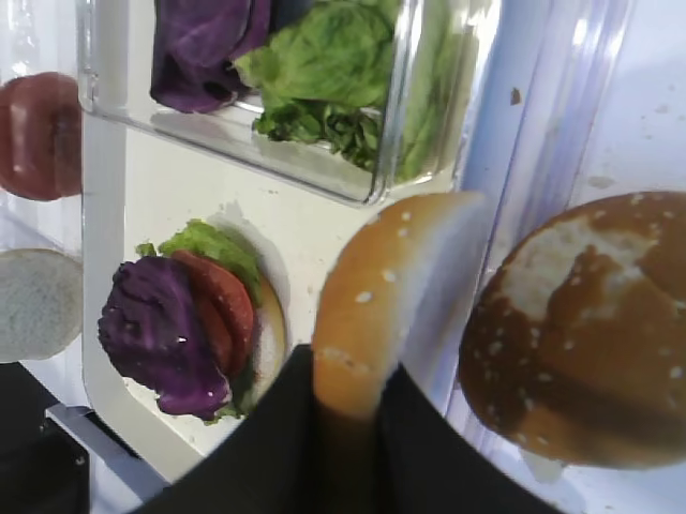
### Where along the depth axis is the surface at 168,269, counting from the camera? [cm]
26 centimeters

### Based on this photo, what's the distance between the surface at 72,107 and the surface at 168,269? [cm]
16 centimeters

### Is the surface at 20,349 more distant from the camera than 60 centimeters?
no

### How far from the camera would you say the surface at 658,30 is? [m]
0.16 meters

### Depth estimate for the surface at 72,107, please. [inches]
13 inches

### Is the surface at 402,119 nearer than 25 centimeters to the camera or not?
yes

